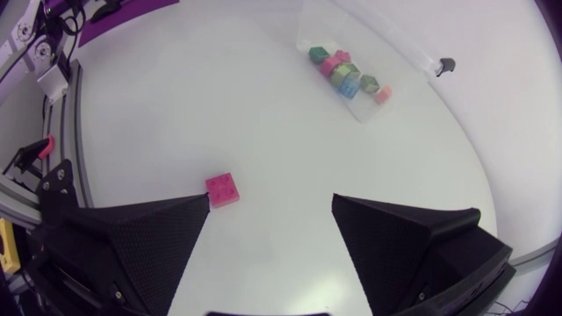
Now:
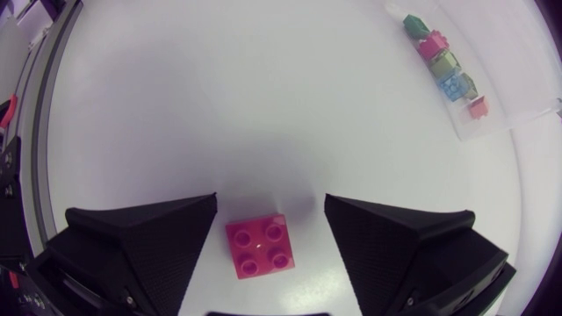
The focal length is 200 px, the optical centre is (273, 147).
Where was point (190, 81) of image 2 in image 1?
[179, 121]
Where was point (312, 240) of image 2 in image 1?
[250, 188]
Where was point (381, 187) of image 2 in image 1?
[288, 158]
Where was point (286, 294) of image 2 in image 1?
[243, 220]
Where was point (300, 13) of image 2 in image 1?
[234, 71]
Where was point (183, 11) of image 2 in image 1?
[166, 81]
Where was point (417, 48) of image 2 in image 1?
[319, 70]
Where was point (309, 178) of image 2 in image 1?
[244, 158]
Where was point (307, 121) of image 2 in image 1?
[240, 132]
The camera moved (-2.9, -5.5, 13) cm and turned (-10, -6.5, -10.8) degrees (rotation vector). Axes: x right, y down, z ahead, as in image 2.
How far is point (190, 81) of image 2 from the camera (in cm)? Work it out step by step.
In image 1: (179, 121)
Lens distortion: too large to triangulate
Estimated depth ≈ 13.2 cm
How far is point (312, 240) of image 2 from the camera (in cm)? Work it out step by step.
In image 1: (250, 188)
Lens distortion: too large to triangulate
Estimated depth ≈ 11.6 cm
